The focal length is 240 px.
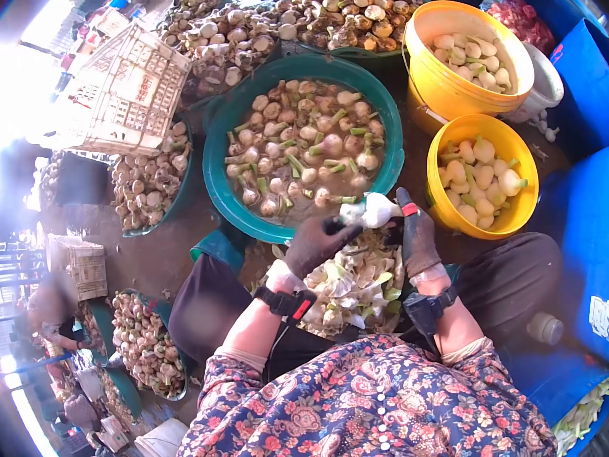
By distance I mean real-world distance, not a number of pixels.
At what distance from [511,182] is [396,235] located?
1.045 feet

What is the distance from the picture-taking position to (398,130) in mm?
500

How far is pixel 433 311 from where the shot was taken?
29.0 centimetres

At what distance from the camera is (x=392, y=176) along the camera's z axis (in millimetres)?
496

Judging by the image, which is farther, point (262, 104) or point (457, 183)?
point (262, 104)

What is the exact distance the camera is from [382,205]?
354mm

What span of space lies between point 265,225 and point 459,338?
509 millimetres

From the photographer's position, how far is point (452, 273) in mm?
424

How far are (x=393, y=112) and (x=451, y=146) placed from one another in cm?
17.0

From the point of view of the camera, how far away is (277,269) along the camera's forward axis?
35.8 cm

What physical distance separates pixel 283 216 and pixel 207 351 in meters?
0.383

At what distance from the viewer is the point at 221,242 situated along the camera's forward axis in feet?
1.993

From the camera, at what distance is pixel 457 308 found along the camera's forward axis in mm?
289

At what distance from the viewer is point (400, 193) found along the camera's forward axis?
347mm

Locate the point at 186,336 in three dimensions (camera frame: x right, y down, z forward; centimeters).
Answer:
(-23.9, 21.1, 39.0)

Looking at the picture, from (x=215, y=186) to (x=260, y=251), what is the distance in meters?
0.258

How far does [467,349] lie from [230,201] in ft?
2.138

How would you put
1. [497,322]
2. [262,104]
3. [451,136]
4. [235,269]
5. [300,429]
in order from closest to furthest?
[300,429] → [497,322] → [451,136] → [235,269] → [262,104]

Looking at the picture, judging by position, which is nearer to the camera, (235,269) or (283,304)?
(283,304)

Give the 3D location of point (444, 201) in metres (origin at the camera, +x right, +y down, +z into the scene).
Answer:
(0.262, -0.053, 0.385)

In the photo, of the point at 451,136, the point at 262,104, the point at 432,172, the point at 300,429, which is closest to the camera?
the point at 300,429

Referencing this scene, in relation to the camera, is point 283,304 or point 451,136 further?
point 451,136

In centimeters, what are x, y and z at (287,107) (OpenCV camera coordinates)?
(-5.4, -35.3, 62.4)
